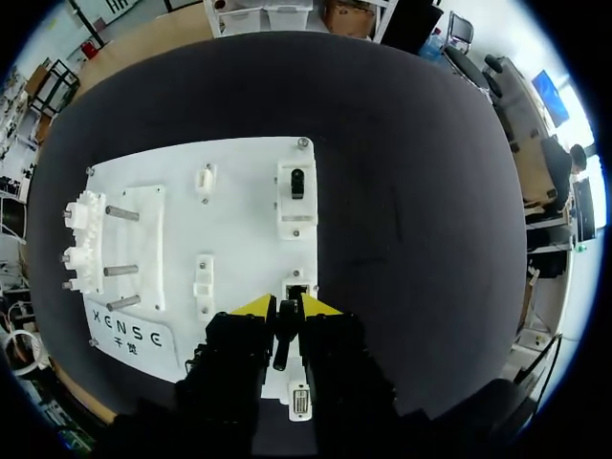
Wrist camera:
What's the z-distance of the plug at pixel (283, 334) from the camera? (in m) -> 0.089 m from the camera.
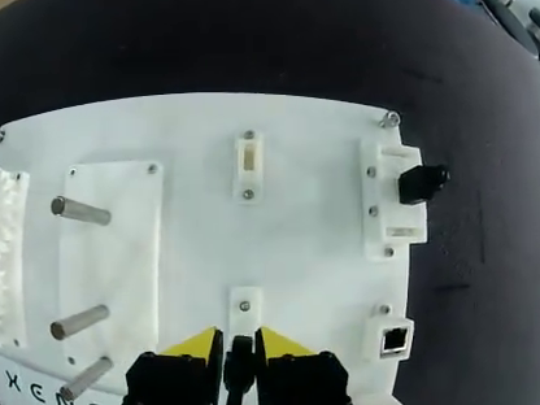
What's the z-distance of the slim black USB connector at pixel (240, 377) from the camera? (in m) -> 0.083 m from the camera.
